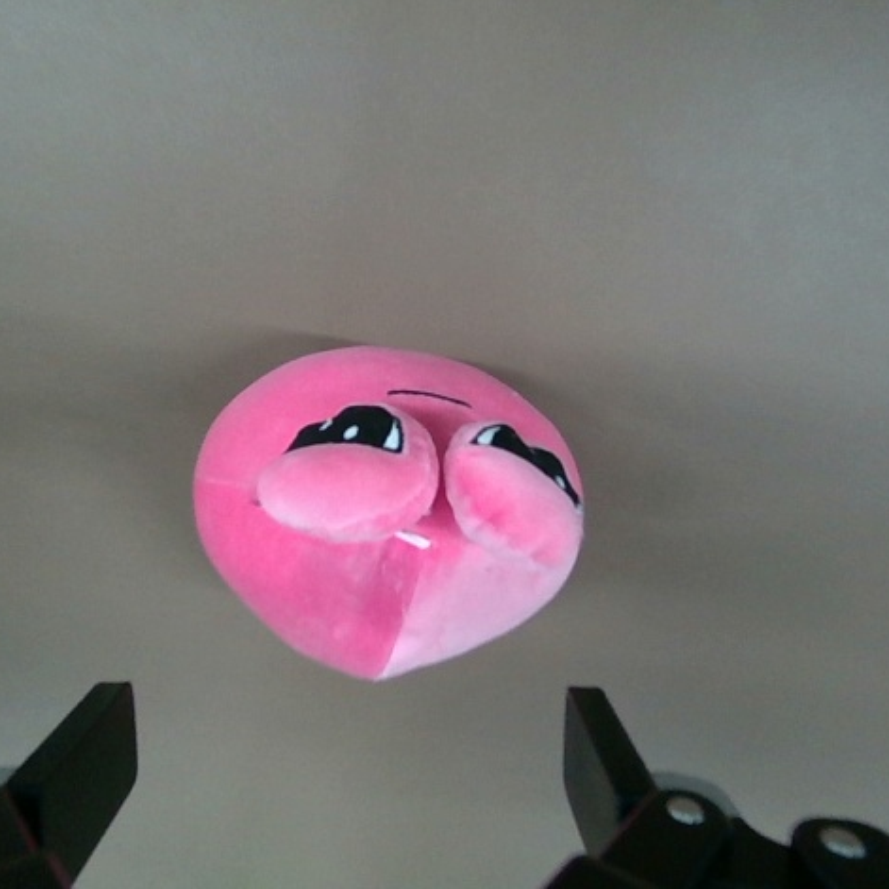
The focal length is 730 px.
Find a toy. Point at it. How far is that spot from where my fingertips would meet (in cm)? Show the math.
Where the fingertips would meet: pixel (358, 704), depth ≈ 16.4 cm
Toy: pixel (387, 501), depth ≈ 22.7 cm
Ahead = object depth − fingertip depth = 22.7 − 16.4 = 6.3 cm
Right of the fingertips ≈ 0.5 cm
Down from the fingertips ≈ -4.1 cm
Distance = √(ahead² + right² + down²) = √(6.3² + 0.5² + (-4.1)²) = 7.5 cm
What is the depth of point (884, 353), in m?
0.399
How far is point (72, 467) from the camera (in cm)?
41.2
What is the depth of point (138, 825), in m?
0.498
